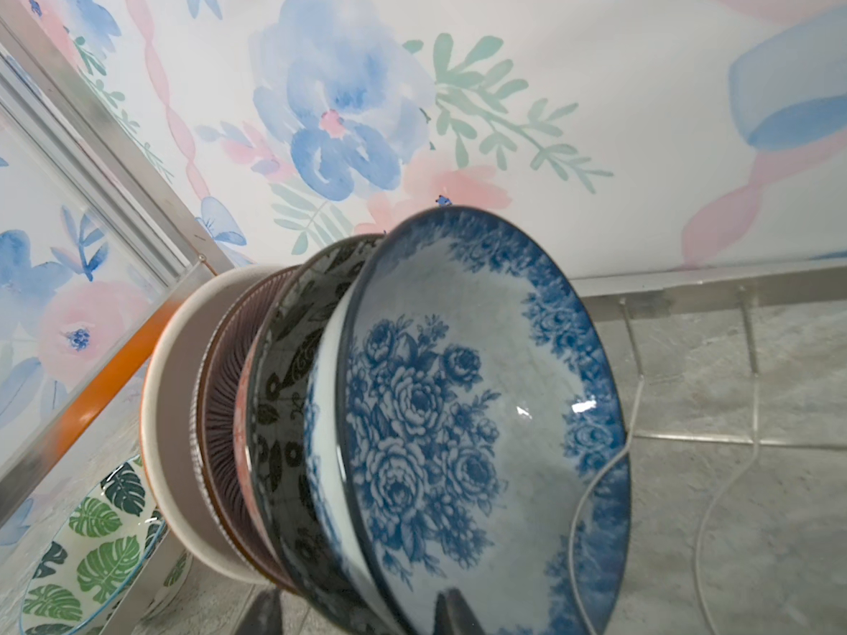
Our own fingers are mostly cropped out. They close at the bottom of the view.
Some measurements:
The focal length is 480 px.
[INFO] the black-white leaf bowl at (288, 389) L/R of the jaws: left
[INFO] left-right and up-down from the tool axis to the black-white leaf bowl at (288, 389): left: 0.016 metres and up: 0.022 metres
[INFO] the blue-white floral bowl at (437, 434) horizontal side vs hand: right
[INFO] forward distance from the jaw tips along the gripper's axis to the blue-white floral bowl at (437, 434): 0.055 metres
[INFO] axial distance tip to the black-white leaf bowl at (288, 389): 0.043 metres
